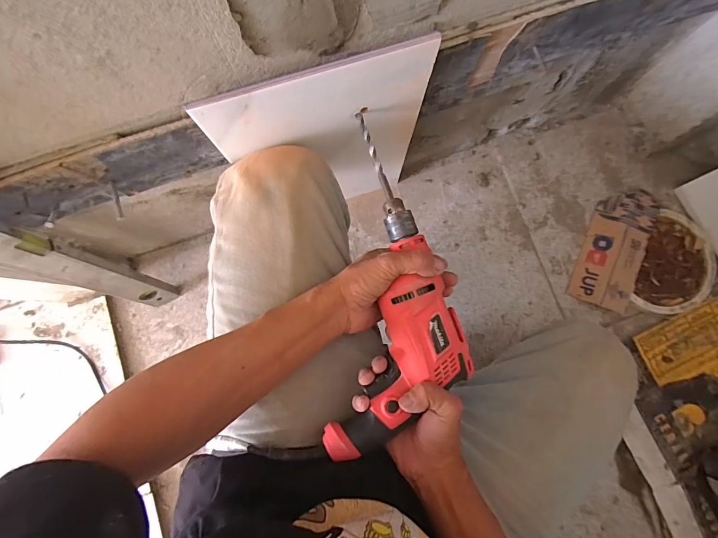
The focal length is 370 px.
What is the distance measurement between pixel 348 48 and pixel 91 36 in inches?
8.35

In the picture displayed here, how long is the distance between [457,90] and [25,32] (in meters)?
0.421

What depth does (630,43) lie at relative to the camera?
525mm

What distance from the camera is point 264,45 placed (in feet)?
1.056

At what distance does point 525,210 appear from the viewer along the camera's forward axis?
726 mm

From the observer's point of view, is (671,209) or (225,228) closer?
(225,228)

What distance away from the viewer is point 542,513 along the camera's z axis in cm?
40.4

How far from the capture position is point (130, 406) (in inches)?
11.47

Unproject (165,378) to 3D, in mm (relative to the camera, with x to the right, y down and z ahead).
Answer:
(-158, 89, 305)

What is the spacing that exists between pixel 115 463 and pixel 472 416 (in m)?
0.363

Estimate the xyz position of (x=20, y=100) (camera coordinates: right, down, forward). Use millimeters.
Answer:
(-272, -136, 294)

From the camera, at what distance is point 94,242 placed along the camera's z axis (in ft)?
1.889

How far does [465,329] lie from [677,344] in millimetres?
395

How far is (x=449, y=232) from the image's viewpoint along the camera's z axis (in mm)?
716

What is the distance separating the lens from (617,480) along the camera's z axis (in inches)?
26.14

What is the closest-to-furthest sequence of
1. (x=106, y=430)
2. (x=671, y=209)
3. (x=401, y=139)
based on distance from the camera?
(x=106, y=430) → (x=401, y=139) → (x=671, y=209)

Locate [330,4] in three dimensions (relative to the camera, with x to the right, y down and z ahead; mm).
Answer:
(-24, -221, 302)

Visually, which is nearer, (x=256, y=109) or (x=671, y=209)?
(x=256, y=109)

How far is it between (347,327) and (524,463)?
0.256 meters

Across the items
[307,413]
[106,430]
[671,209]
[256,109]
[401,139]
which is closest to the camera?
[106,430]

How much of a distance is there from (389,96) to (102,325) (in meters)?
0.656

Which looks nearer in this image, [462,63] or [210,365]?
[210,365]

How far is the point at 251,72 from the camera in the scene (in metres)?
0.350
